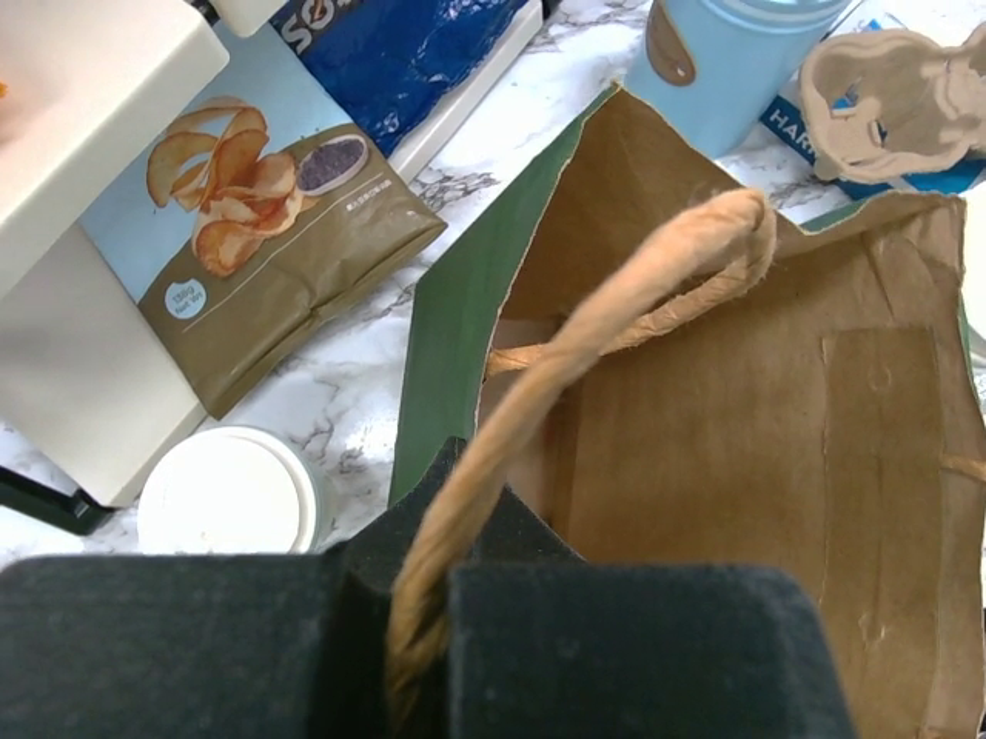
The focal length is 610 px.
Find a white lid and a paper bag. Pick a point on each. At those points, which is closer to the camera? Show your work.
White lid: pixel (231, 491), depth: about 29.4 cm
Paper bag: pixel (778, 431), depth: about 21.1 cm
Comparison: 21.1 < 29.4
Closer to the camera: paper bag
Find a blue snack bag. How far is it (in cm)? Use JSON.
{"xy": [389, 57], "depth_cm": 39.4}
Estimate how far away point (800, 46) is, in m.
0.345
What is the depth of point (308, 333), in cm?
38.3
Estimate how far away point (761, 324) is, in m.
0.211
